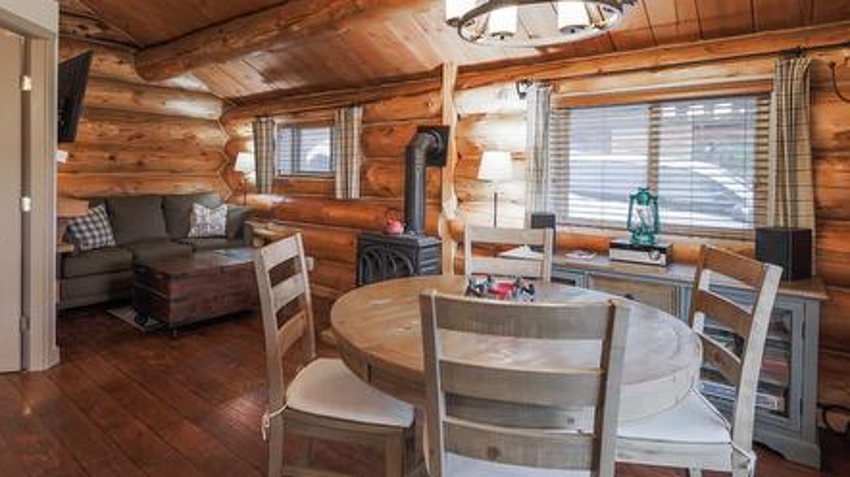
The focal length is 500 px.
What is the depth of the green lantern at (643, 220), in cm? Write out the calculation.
Endpoints: (643, 186), (643, 246)
True span ≈ 36.4 cm
Apparent span = 246 - 186 = 60 px
Distance from the camera = focal length · true span / apparent span = 500 · 36.4 / 60 = 303.3 cm
